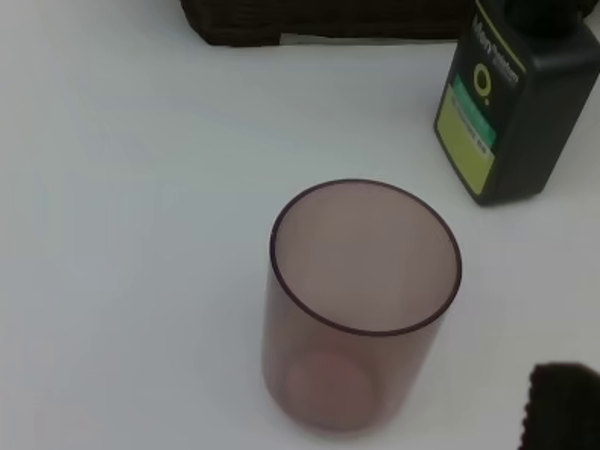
If image x increased to the left instead, would the x of the cup minus the x of the dark bottle at pixel column 517, row 101 be positive or negative?
Positive.
If the image were displayed upside down on a monitor, which of the cup or the dark bottle at pixel column 517, row 101 would a viewer see further up the screen?
The cup.
Horizontally in the camera view, the space between the dark bottle at pixel column 517, row 101 and the cup lies on which side of the dark bottle at pixel column 517, row 101, left or right?
Left.
